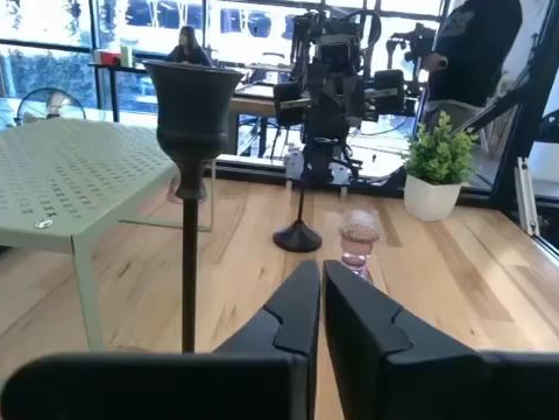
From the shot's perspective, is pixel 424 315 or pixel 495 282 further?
pixel 495 282

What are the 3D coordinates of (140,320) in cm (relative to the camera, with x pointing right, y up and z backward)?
(-13.3, -10.5, -36.1)

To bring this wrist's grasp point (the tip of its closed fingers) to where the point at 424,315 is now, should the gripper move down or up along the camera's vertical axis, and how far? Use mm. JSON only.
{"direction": "down", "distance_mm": 95}

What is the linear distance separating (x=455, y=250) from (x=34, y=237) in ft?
1.761

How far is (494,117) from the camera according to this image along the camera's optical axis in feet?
2.273

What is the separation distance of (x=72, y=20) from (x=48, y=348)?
4603 mm

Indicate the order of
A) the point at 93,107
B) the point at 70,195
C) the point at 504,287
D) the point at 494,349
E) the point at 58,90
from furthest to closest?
the point at 93,107 → the point at 58,90 → the point at 504,287 → the point at 494,349 → the point at 70,195

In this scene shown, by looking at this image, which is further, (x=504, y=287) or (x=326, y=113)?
(x=326, y=113)

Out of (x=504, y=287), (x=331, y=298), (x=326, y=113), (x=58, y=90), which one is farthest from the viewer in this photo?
(x=58, y=90)

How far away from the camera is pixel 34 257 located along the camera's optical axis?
0.444 m

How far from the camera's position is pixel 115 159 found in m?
0.361

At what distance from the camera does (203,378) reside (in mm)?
35

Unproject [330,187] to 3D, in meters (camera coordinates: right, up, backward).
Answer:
(0.102, 0.045, -0.758)

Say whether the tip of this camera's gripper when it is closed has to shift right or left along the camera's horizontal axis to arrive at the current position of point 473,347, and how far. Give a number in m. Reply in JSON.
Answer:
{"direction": "right", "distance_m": 0.178}

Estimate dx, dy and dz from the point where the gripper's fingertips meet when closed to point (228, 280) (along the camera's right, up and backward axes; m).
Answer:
(-0.071, -0.061, -0.329)

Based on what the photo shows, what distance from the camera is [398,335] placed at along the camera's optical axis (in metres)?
0.063

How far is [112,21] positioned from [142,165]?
14.265 feet

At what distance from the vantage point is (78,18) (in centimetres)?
392.7

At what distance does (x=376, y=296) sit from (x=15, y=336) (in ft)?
1.191

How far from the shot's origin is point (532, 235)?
2.114 ft

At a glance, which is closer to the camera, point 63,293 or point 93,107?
point 63,293

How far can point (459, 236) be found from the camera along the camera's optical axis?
61.2 centimetres

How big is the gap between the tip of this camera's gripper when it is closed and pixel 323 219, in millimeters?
525

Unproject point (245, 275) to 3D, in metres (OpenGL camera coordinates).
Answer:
(-0.041, -0.078, -0.449)

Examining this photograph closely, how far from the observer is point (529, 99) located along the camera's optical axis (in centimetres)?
66.9

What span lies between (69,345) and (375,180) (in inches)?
24.23

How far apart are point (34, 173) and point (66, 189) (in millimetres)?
51
